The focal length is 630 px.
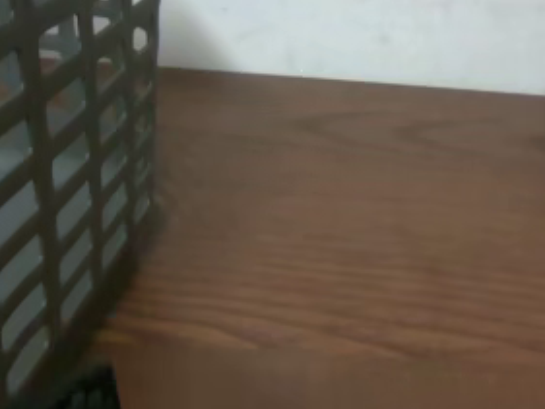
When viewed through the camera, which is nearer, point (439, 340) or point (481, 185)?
point (439, 340)

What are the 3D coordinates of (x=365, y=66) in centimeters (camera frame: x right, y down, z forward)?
(9.2, -13.5, 60.5)

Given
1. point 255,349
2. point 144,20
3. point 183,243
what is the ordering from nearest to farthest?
1. point 144,20
2. point 255,349
3. point 183,243

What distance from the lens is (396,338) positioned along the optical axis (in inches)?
13.03

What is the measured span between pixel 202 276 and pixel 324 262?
0.072 meters

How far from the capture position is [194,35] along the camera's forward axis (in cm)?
61.3

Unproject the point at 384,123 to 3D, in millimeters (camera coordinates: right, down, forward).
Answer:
(98, -71, 538)

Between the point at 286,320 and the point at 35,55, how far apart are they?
0.189m

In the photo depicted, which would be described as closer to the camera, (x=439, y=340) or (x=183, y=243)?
(x=439, y=340)

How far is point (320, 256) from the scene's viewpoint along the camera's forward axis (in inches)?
15.31

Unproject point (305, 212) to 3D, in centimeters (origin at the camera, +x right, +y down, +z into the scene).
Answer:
(2.3, 0.5, 42.6)

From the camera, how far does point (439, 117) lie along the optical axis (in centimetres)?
55.1

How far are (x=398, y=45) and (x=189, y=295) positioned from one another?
34.7 cm

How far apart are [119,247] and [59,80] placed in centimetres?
14.0

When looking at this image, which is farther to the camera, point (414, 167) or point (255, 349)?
point (414, 167)

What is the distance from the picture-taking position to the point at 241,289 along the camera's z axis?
365 mm

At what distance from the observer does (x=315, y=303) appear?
1.164 ft

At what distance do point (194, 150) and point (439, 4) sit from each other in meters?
0.264

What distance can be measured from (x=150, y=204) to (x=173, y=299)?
3.80 inches

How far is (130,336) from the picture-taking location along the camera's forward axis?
0.337 m

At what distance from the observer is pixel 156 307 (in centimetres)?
35.5

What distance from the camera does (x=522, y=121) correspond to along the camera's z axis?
54.6 centimetres

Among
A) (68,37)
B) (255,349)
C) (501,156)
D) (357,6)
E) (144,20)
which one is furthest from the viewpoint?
(357,6)
